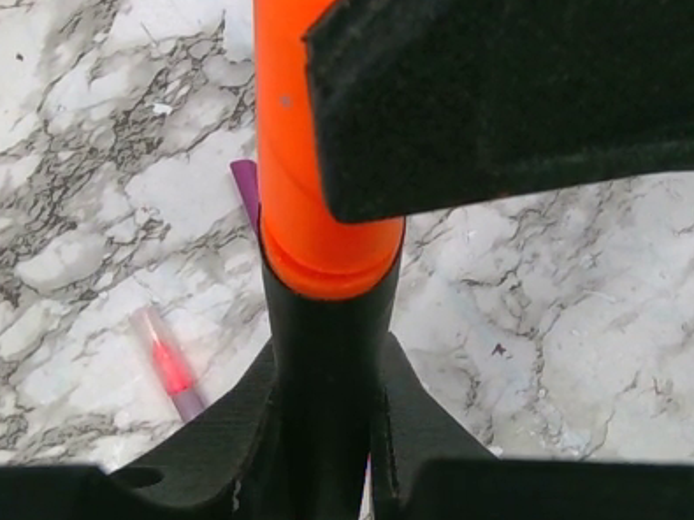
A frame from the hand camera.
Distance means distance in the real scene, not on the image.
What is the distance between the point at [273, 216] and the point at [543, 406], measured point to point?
About 27.0cm
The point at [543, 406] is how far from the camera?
About 31.6cm
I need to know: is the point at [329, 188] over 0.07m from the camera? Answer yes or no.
No
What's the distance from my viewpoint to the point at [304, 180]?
About 6.8cm
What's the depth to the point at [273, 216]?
About 7.5cm
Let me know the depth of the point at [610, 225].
About 33.3cm
